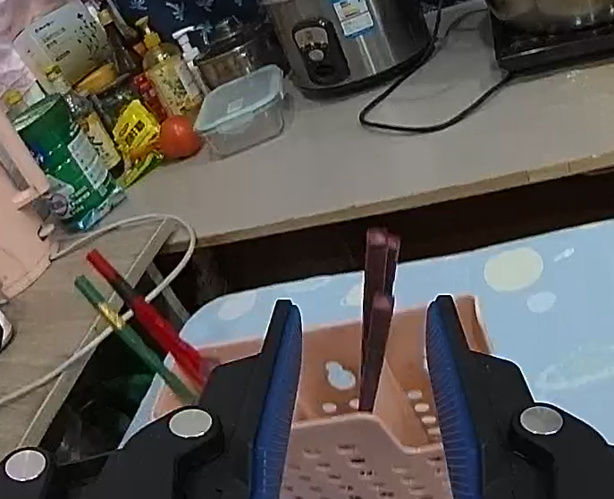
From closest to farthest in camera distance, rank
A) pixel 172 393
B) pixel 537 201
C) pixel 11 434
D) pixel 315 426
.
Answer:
pixel 315 426 → pixel 172 393 → pixel 11 434 → pixel 537 201

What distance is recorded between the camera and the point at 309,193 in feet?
2.196

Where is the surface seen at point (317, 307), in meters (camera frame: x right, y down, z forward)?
(0.010, 0.058, 0.559)

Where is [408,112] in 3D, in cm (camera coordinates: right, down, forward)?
(13.9, -18.8, 73.6)

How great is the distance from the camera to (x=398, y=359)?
1.005ft

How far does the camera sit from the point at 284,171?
0.749 meters

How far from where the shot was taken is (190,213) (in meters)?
0.764

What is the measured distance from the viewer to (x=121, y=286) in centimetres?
32.0

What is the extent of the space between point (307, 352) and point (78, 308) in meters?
0.410

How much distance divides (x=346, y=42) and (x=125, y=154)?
0.485 meters

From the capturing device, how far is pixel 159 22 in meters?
1.207

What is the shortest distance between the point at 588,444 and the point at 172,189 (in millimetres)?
844

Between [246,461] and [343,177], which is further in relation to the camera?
[343,177]

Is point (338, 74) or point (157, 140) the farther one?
point (157, 140)

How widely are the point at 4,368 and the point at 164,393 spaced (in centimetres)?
38.4

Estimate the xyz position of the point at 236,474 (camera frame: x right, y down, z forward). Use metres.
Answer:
(-0.011, 0.033, 0.077)

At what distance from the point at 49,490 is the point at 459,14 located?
1.107 m

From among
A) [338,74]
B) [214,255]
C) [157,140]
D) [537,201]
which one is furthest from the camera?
[157,140]

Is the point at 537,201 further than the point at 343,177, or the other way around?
the point at 343,177

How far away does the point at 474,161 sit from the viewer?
57.7 cm

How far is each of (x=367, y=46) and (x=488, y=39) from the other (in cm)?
21.7

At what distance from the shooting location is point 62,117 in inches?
31.68

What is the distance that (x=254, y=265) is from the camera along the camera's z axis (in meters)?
0.749
